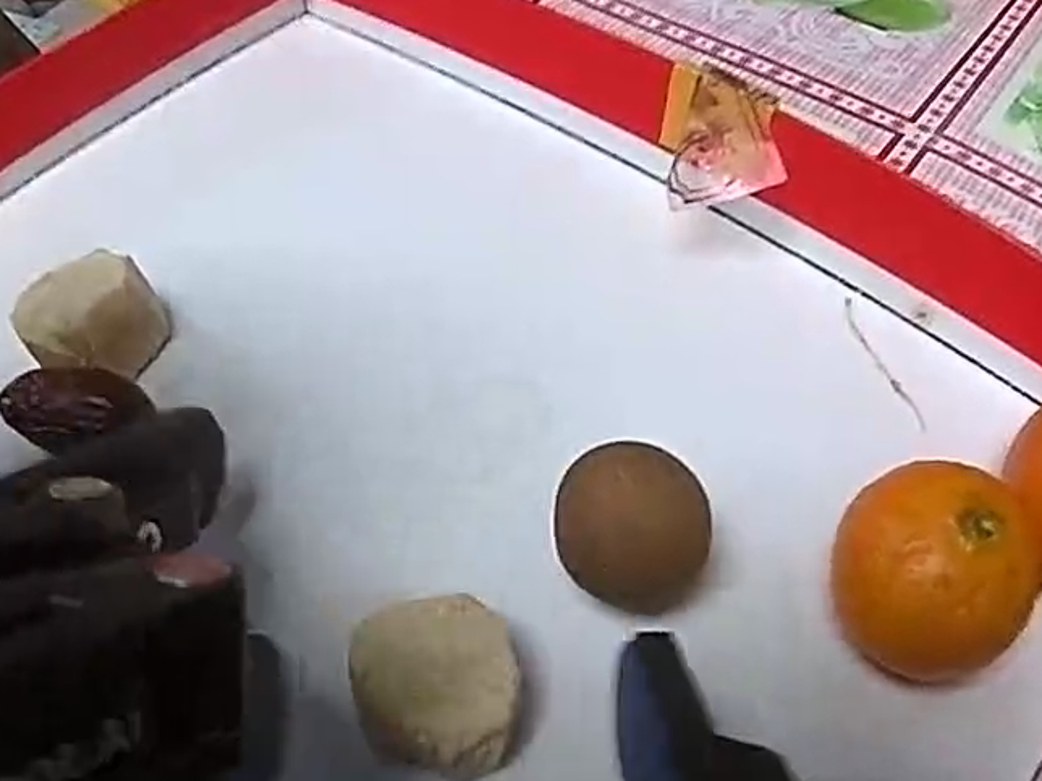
[INFO] the brown round fruit near <630, 510> camera depth: 0.128 m.
[INFO] the brown round fruit near <630, 510> measured width: 0.022 m.
